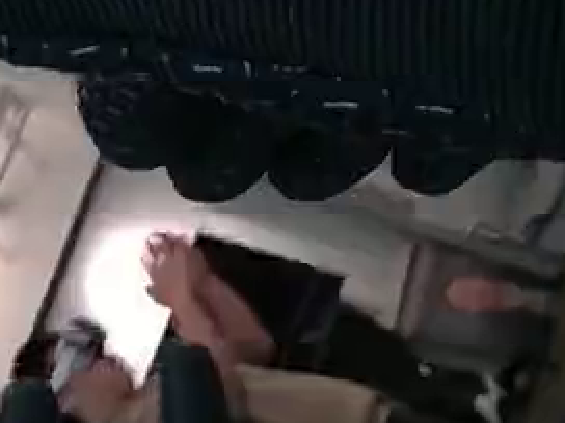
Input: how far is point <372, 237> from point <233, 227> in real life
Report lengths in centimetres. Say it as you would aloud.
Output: seventy-one centimetres
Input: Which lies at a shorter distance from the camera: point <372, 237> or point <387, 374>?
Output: point <387, 374>
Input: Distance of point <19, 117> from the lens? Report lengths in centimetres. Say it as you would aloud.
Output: four hundred thirty-six centimetres
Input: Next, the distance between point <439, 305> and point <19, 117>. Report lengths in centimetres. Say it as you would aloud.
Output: two hundred thirty-seven centimetres
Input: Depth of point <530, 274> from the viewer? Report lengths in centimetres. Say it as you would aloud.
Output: four hundred sixteen centimetres
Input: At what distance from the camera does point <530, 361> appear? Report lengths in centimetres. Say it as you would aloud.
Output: three hundred ninety-two centimetres
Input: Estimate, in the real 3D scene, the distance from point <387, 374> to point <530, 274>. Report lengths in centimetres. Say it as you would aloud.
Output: one hundred seventy-one centimetres
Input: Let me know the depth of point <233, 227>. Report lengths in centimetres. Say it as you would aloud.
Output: four hundred twenty-nine centimetres
